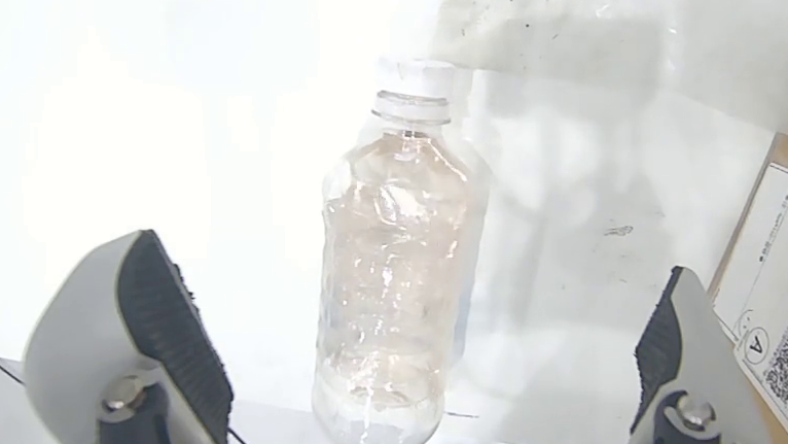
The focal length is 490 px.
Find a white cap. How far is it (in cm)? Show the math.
Position in the image: (419, 77)
Opposite edges: (376, 73), (453, 81)
Size in pixels = √((453 − 376)² + (81 − 73)²) = 77 px
Physical size ≈ 2.9 cm
Distance = focal length × physical size / size in pixels = 490 × 2.9 / 77 = 18.5 cm
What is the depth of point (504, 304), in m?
0.261
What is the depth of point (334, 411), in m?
0.228
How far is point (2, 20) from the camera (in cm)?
23.0
